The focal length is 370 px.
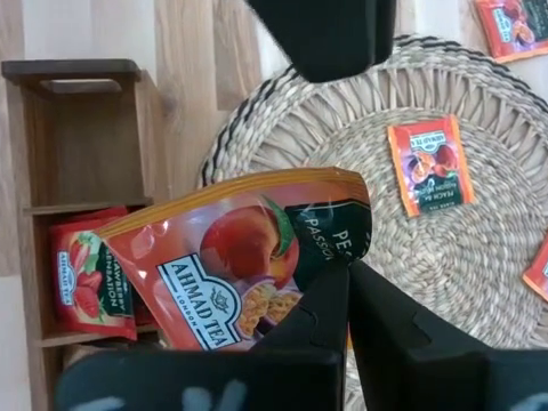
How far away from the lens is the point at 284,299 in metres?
0.11

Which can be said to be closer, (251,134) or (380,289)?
(380,289)

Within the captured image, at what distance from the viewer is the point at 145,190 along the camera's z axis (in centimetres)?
24.3

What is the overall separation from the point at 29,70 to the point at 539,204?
39.9 centimetres

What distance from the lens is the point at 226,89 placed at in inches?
11.55

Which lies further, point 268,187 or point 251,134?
point 251,134

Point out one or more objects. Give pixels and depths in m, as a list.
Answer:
- round woven mat [492,228]: 0.310 m
- red-orange peach tea sachet [235,274]: 0.108 m

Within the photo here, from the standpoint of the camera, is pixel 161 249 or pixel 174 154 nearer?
pixel 161 249

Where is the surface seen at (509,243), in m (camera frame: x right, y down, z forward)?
(0.211, 0.034, 0.311)

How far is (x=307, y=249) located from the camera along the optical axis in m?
0.10

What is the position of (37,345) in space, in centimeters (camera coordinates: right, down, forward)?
(-13.5, 8.0, 22.4)

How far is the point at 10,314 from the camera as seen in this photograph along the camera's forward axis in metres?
0.27

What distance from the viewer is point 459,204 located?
0.31 metres

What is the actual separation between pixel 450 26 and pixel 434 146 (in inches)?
4.55

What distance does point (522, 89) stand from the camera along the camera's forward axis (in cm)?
32.3

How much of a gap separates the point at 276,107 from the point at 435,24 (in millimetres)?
167

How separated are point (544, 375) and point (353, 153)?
0.903 feet

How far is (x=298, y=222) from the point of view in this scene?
0.10 metres
